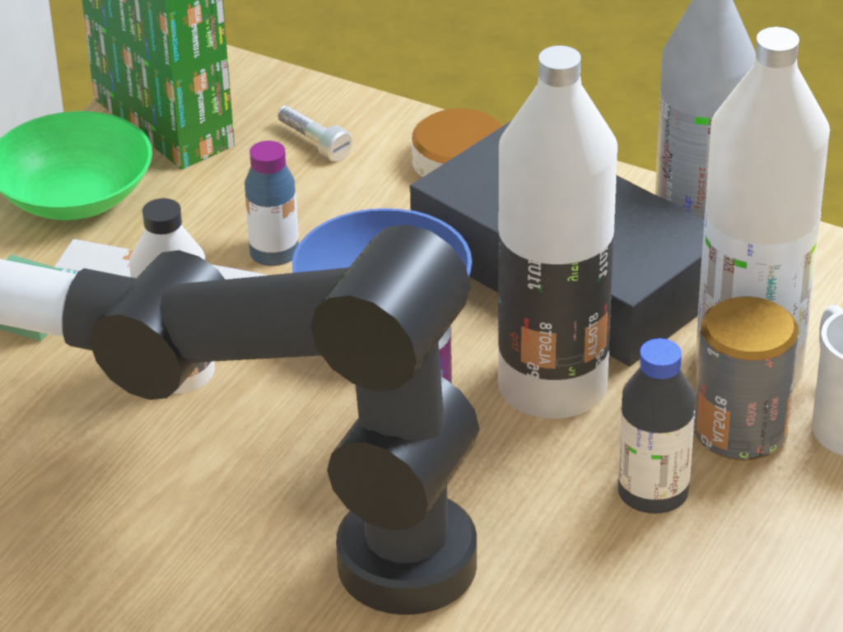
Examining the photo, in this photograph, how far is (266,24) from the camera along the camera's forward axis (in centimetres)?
396.4

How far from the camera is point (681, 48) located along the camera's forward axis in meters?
1.988

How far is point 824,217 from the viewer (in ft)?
11.613

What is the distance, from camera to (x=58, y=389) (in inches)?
78.22

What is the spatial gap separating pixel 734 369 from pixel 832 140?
6.244 feet

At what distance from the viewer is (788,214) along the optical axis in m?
1.850

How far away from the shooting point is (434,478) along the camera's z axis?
1.710m

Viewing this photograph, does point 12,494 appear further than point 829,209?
No

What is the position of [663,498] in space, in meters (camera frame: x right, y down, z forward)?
(0.182, 0.137, 1.854)

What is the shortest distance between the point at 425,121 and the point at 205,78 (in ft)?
0.656

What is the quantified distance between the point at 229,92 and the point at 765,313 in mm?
581

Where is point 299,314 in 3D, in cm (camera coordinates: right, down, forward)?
(-8.4, -0.1, 169.5)

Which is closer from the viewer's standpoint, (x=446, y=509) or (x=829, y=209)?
(x=446, y=509)

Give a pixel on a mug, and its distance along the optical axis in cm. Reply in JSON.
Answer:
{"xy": [830, 382], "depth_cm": 187.8}

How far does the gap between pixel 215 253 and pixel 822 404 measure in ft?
1.798

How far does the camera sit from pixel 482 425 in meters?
1.945

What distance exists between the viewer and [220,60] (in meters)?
2.180

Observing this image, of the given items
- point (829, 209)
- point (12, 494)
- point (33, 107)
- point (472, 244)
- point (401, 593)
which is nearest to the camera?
point (401, 593)
